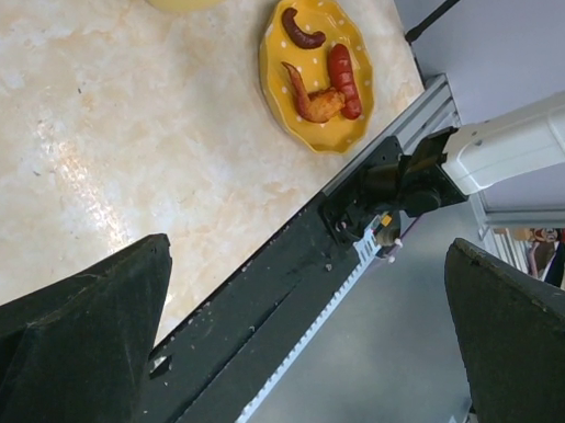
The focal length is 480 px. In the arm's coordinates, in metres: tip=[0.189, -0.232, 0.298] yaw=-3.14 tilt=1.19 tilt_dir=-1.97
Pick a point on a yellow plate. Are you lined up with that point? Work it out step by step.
Yellow plate: pixel (331, 136)
Where the gripper would land if it went straight down: (30, 255)
Offset right in the picture ≈ 0.322 m
Offset up in the picture ≈ 0.150 m
Picture right, in the arm's axes = (cos(yaw), sin(yaw)) = (cos(-3.14), sin(-3.14)) = (-1.000, -0.002)
Picture up, in the arm's axes = (-sin(yaw), cos(yaw)) = (0.002, -1.000)
Move = offset right · picture right + offset up · picture up = 0.322 · (-1.000, -0.002) + 0.150 · (0.002, -1.000) = (-0.322, -0.151) m
New position = tip + move = (0.189, -0.232) + (-0.322, -0.151) = (-0.133, -0.383) m
Length of the move = √((-0.322)² + (-0.151)²) = 0.356 m
Lined up (within 0.02 m)? 0.356 ≥ 0.02, so no
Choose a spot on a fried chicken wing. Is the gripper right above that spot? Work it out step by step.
Fried chicken wing: pixel (319, 105)
Where the gripper would land if it went straight down: (30, 255)
Offset right in the picture ≈ 0.280 m
Offset up in the picture ≈ 0.176 m
Picture right, in the arm's axes = (cos(yaw), sin(yaw)) = (cos(-3.14), sin(-3.14)) = (-1.000, -0.002)
Picture up, in the arm's axes = (-sin(yaw), cos(yaw)) = (0.002, -1.000)
Move = offset right · picture right + offset up · picture up = 0.280 · (-1.000, -0.002) + 0.176 · (0.002, -1.000) = (-0.280, -0.177) m
New position = tip + move = (0.189, -0.232) + (-0.280, -0.177) = (-0.091, -0.409) m
Length of the move = √((-0.280)² + (-0.177)²) = 0.331 m
Lined up (within 0.02 m)? 0.331 ≥ 0.02, so no
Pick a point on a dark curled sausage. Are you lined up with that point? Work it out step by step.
Dark curled sausage: pixel (309, 41)
Where the gripper would land if it went straight down: (30, 255)
Offset right in the picture ≈ 0.266 m
Offset up in the picture ≈ 0.252 m
Picture right, in the arm's axes = (cos(yaw), sin(yaw)) = (cos(-3.14), sin(-3.14)) = (-1.000, -0.002)
Picture up, in the arm's axes = (-sin(yaw), cos(yaw)) = (0.002, -1.000)
Move = offset right · picture right + offset up · picture up = 0.266 · (-1.000, -0.002) + 0.252 · (0.002, -1.000) = (-0.265, -0.253) m
New position = tip + move = (0.189, -0.232) + (-0.265, -0.253) = (-0.076, -0.485) m
Length of the move = √((-0.265)² + (-0.253)²) = 0.366 m
Lined up (within 0.02 m)? 0.366 ≥ 0.02, so no
